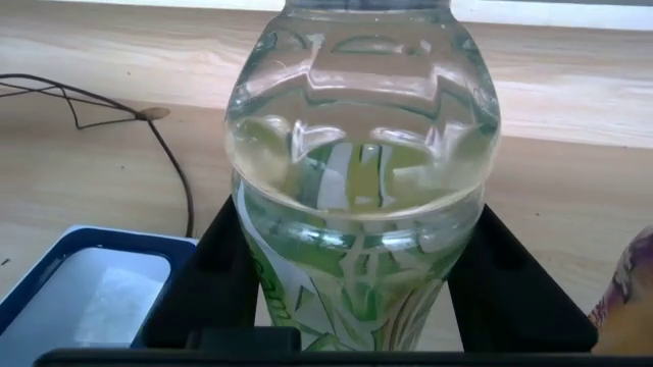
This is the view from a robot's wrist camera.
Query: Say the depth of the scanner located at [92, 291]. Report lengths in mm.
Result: The scanner located at [92, 291] sits about 174 mm away.
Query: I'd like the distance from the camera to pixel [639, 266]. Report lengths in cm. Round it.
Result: Pixel [639, 266] sits about 11 cm away.
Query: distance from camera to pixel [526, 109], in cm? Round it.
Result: Looks like 42 cm.
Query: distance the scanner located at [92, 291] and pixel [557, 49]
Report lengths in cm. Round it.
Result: Approximately 48 cm.
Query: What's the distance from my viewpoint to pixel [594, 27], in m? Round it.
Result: I'd say 0.28 m.
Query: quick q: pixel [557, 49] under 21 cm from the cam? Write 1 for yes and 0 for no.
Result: 0
